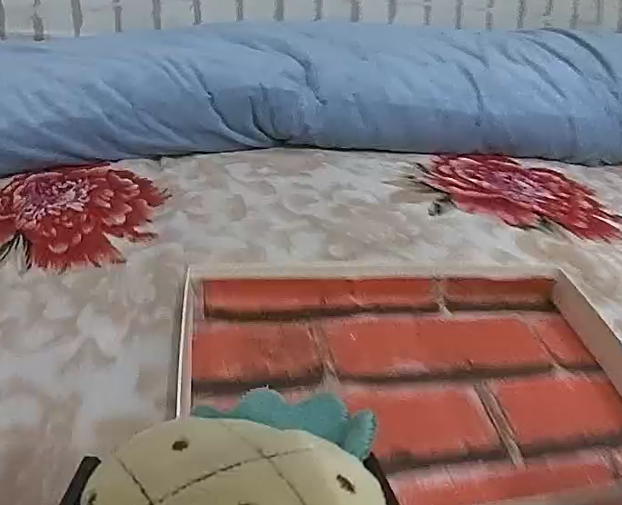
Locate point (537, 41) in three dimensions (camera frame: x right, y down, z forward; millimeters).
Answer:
(421, -393, 923)

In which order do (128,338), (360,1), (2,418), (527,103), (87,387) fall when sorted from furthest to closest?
(360,1), (527,103), (128,338), (87,387), (2,418)

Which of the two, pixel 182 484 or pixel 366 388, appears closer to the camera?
pixel 182 484

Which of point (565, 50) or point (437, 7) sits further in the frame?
point (437, 7)

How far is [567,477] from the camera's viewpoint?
313mm

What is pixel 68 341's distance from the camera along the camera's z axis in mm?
389

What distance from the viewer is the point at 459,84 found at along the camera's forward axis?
803mm

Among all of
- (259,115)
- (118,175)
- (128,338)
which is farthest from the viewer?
(259,115)

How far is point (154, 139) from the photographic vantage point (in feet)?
2.354

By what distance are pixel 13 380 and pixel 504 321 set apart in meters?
0.389

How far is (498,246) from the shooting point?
1.833ft

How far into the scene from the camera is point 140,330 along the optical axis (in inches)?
16.13

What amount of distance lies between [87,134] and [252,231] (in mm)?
295

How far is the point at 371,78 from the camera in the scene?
2.559 ft

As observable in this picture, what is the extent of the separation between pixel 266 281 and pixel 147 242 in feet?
0.522

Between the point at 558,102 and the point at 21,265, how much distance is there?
789mm

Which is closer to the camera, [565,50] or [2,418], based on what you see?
[2,418]

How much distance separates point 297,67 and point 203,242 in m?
0.353

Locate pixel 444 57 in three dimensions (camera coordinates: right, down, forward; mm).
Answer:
(218, -312, 844)

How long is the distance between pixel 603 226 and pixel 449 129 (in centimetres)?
26.1

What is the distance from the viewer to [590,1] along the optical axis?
3.895ft

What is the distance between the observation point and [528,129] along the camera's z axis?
804 millimetres

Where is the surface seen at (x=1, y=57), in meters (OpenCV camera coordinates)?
(-0.467, -0.324, 0.749)
